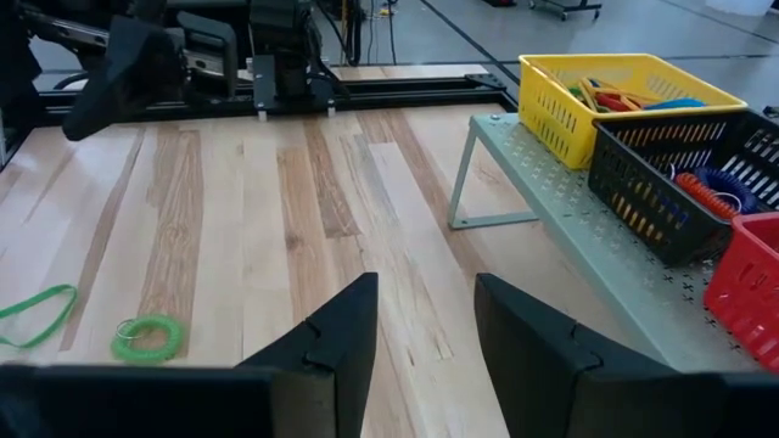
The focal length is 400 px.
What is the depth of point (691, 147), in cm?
32.0
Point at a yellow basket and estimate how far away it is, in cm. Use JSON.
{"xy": [558, 117], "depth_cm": 32.1}
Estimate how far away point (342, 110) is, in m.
0.659
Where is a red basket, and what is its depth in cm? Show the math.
Position in the image: (743, 292)
Endpoints: (741, 215), (741, 343)
Span in the image = 343 − 215 = 128 px
True span ≈ 7.0 cm
Distance = focal length × true span ÷ span in the image = 400 × 7.0 ÷ 128 = 21.9 cm
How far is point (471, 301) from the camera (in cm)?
39.3
